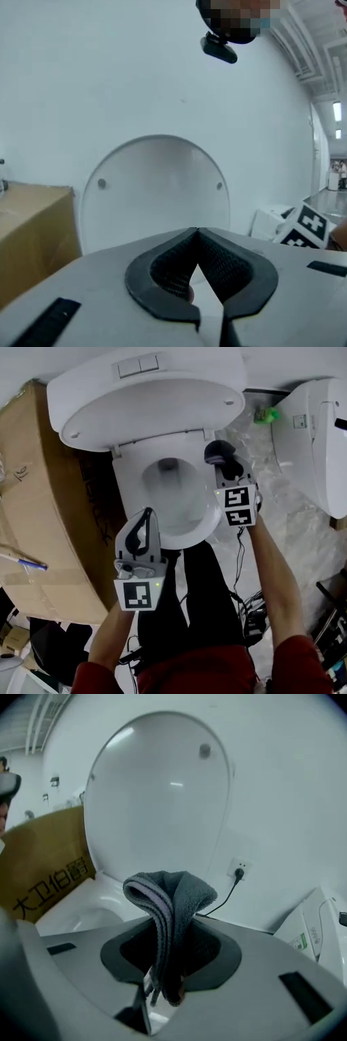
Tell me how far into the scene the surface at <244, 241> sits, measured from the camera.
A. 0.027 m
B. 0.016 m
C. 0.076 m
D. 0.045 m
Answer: C
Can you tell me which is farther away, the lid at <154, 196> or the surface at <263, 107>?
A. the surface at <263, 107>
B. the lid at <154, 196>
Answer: A
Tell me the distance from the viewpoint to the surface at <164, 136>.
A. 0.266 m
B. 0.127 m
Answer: A
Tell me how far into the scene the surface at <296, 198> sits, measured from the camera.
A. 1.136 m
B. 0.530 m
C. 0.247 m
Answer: A
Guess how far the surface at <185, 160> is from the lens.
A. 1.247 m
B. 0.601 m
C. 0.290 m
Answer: C
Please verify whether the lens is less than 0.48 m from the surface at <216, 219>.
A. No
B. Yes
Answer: B
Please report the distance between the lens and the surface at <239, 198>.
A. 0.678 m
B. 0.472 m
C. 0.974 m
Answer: A
